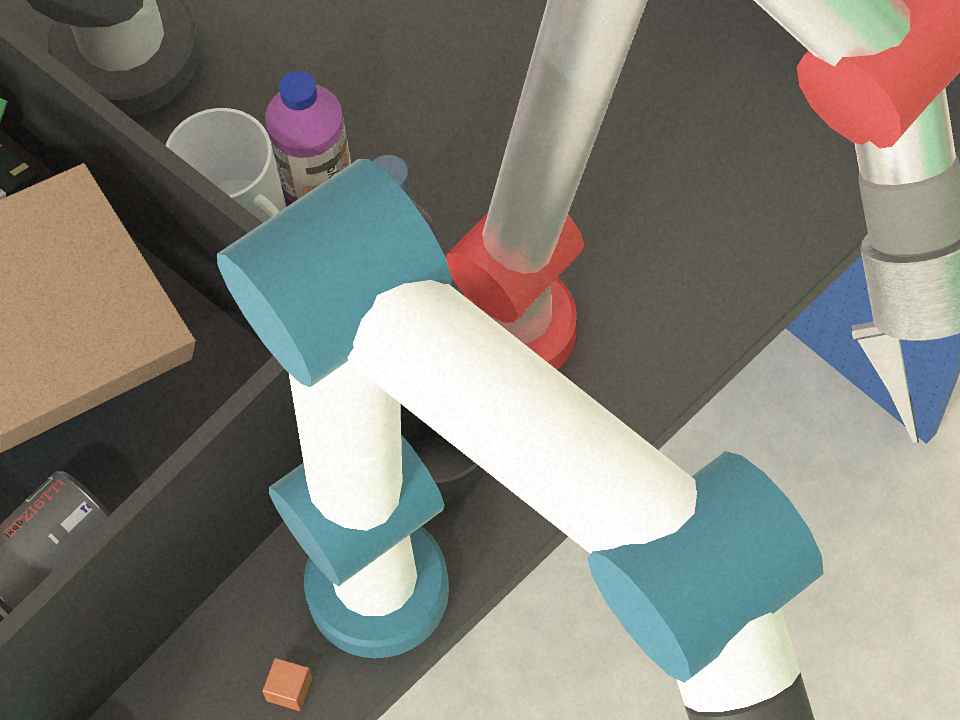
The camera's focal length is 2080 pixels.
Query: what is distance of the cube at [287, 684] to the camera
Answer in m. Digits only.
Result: 1.59
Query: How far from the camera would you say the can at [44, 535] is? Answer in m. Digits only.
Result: 1.60
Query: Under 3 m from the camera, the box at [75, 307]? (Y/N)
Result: Y.
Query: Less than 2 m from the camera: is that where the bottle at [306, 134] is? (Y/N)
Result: Y.
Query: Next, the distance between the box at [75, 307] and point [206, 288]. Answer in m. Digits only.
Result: 0.22
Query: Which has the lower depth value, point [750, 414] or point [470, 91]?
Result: point [470, 91]
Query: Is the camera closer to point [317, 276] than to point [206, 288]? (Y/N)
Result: Y.
